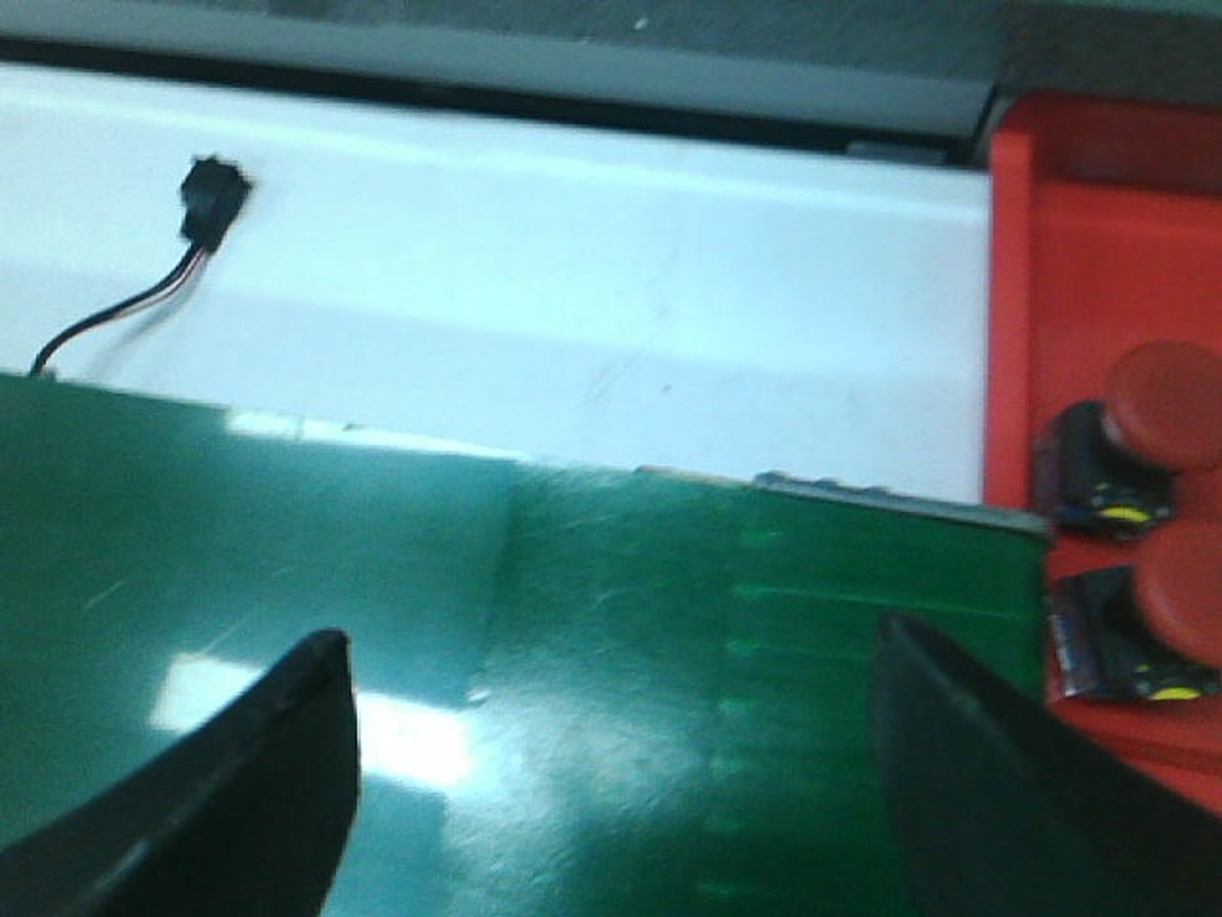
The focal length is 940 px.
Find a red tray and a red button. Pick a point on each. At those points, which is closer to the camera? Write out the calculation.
Red tray: pixel (1104, 186), depth: about 36.7 cm
Red button: pixel (1165, 386), depth: about 25.4 cm
Comparison: 25.4 < 36.7
Closer: red button
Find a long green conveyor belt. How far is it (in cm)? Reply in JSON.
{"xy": [613, 667], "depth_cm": 24.3}
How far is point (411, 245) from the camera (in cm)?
38.3
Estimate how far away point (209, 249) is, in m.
0.39
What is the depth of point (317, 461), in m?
0.27
